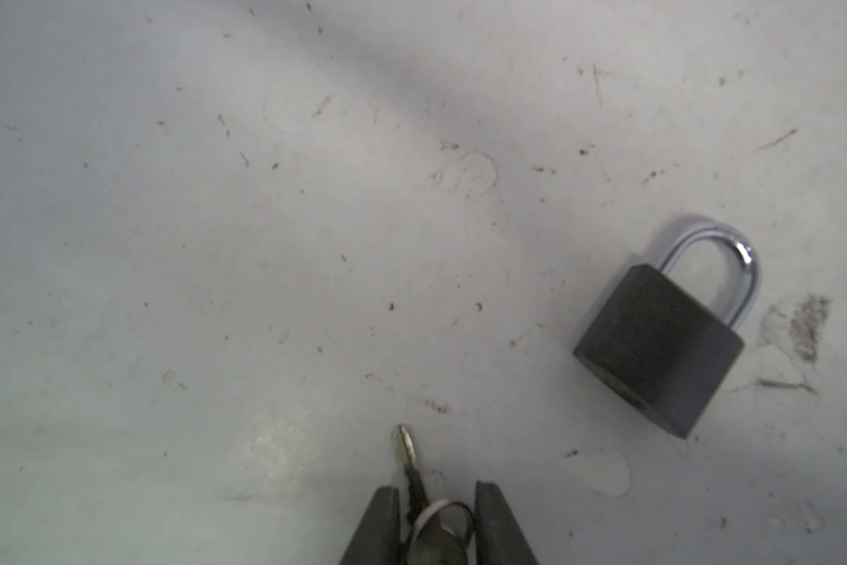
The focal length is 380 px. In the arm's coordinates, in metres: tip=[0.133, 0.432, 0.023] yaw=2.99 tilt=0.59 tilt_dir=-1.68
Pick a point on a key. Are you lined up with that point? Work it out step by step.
Key: at (436, 550)
Where the gripper would land: (429, 504)
Offset right in the image ≈ 0.002 m
Offset up in the image ≈ -0.009 m
Image right, in the arm's axes = (cos(yaw), sin(yaw)) = (cos(2.99), sin(2.99)) = (-0.989, 0.151)
Image up, in the arm's axes = (-sin(yaw), cos(yaw)) = (-0.151, -0.989)
Move = offset right × image right + offset up × image up = 0.002 × (-0.989, 0.151) + (-0.009) × (-0.151, -0.989) = (-0.001, 0.009) m
New position = tip + move = (0.133, 0.432) + (-0.001, 0.009) = (0.132, 0.441) m
Length of the move = √((-0.001)² + 0.009²) = 0.009 m
Lined up (within 0.02 m)? 0.009 < 0.02, so yes
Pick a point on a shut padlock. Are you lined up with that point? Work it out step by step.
Shut padlock: at (657, 341)
Where the gripper would land: (429, 504)
Offset right in the image ≈ 0.056 m
Offset up in the image ≈ 0.037 m
Image right, in the arm's axes = (cos(yaw), sin(yaw)) = (cos(2.99), sin(2.99)) = (-0.989, 0.151)
Image up, in the arm's axes = (-sin(yaw), cos(yaw)) = (-0.151, -0.989)
Move = offset right × image right + offset up × image up = 0.056 × (-0.989, 0.151) + 0.037 × (-0.151, -0.989) = (-0.061, -0.028) m
New position = tip + move = (0.133, 0.432) + (-0.061, -0.028) = (0.072, 0.404) m
Length of the move = √((-0.061)² + (-0.028)²) = 0.067 m
Lined up (within 0.02 m)? 0.067 ≥ 0.02, so no
